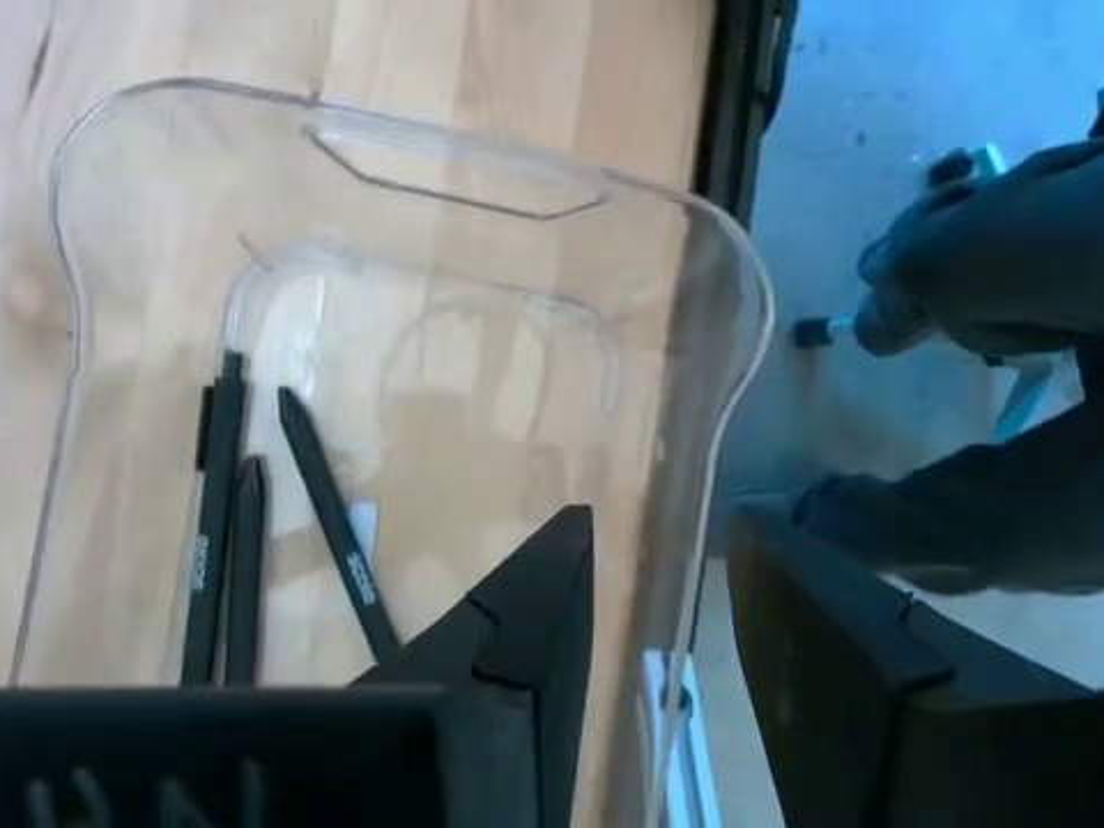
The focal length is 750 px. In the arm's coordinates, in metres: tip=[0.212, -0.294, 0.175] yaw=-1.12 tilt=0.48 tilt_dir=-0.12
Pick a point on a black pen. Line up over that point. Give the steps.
Black pen: pixel (302, 438)
Going straight down, the gripper lands at: (488, 494)
Offset right in the image: about -0.066 m
Offset up in the image: about 0.021 m
Image right, in the arm's axes = (cos(yaw), sin(yaw)) = (cos(-1.12), sin(-1.12)) = (0.436, -0.900)
Image up, in the arm's axes = (-sin(yaw), cos(yaw)) = (0.900, 0.436)
Move = offset right * image right + offset up * image up = -0.066 * (0.436, -0.900) + 0.021 * (0.900, 0.436) = (-0.010, 0.069) m
Goal = tip + move = (0.212, -0.294) + (-0.010, 0.069) = (0.202, -0.225) m
Distance to move = sqrt((-0.010)^2 + 0.069^2) = 0.070 m
Lined up to begin with (within 0.02 m)? 0.070 >= 0.02, so no
